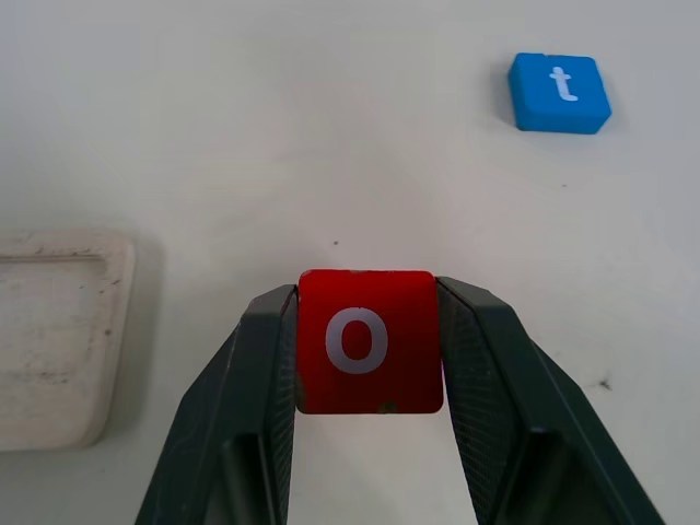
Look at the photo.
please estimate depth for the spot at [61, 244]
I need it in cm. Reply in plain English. The spot at [61, 244] sits about 14.1 centimeters away.
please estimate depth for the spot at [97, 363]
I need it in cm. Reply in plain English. The spot at [97, 363] sits about 12.7 centimeters away.
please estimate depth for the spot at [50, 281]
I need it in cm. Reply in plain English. The spot at [50, 281] sits about 13.7 centimeters away.
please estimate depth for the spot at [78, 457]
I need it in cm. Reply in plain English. The spot at [78, 457] sits about 11.5 centimeters away.
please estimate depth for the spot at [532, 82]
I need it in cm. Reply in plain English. The spot at [532, 82] sits about 16.3 centimeters away.
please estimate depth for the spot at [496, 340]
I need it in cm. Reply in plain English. The spot at [496, 340] sits about 6.9 centimeters away.
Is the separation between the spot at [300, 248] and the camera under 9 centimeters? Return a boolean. false
